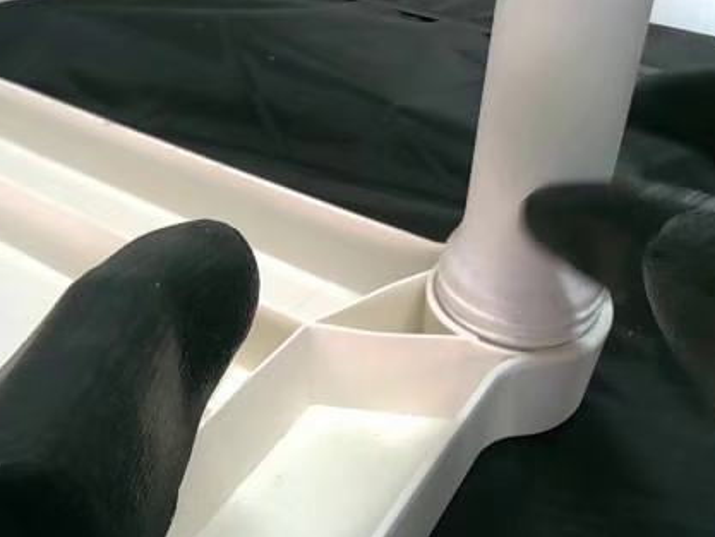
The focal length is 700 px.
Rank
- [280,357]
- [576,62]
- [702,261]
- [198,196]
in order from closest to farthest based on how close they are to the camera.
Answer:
[702,261] → [576,62] → [280,357] → [198,196]

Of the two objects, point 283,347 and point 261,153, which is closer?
point 283,347

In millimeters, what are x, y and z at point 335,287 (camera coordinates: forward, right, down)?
(260, -8, 7)

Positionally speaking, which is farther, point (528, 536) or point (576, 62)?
point (528, 536)

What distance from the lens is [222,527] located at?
7.09 inches

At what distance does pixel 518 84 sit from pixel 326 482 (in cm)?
11.3

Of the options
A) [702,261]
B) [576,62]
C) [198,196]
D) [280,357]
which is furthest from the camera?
[198,196]

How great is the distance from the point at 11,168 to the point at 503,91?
0.26 meters

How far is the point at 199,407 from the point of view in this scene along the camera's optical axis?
0.09 m

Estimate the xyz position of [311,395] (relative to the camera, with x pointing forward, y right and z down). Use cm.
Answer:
(20.7, -1.3, 3.7)

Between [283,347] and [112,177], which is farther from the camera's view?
[112,177]

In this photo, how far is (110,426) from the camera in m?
0.06

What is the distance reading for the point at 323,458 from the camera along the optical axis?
19.4cm

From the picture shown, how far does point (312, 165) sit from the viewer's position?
0.34m

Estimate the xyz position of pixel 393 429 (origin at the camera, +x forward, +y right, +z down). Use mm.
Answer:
(201, 10, 45)

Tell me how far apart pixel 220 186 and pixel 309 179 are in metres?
0.06

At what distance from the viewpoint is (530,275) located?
0.599 feet

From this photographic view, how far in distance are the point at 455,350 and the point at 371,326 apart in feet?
0.10

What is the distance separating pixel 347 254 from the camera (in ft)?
0.83

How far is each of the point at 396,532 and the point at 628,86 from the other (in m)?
0.12

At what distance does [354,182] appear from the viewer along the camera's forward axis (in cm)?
32.6

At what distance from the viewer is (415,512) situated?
17.2cm

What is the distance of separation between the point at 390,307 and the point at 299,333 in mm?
33
